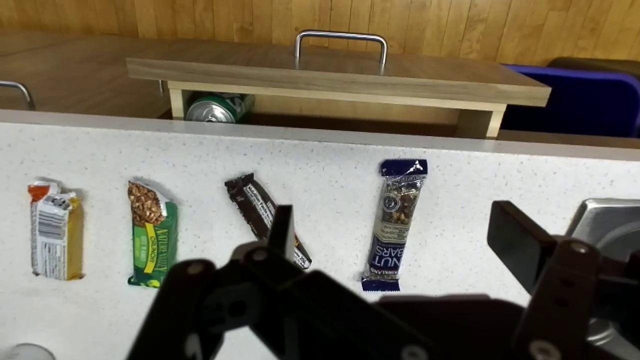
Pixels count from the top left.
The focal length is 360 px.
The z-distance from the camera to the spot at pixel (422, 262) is 41.7cm.
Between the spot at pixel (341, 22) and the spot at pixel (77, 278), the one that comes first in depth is the spot at pixel (77, 278).
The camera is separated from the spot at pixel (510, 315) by 8.9cm.
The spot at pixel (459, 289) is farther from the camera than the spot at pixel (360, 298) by 34.6cm.
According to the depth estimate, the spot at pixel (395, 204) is 36.2cm from the camera.
